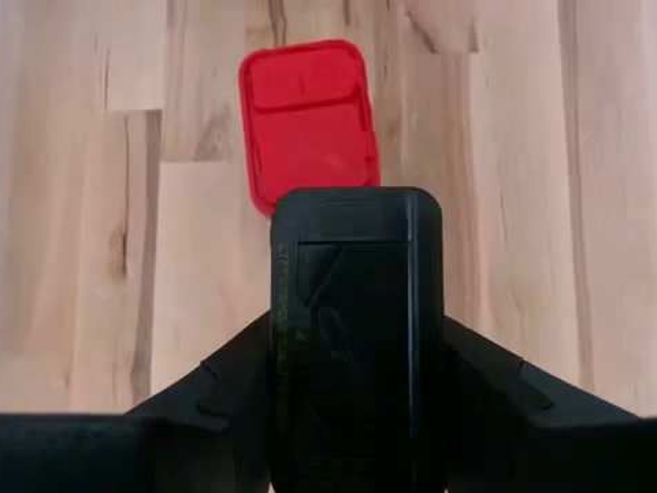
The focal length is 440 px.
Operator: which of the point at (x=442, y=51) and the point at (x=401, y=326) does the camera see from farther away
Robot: the point at (x=442, y=51)
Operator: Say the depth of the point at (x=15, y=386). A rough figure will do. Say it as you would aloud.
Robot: twenty-three centimetres
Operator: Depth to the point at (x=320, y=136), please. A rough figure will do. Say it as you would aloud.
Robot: sixteen centimetres
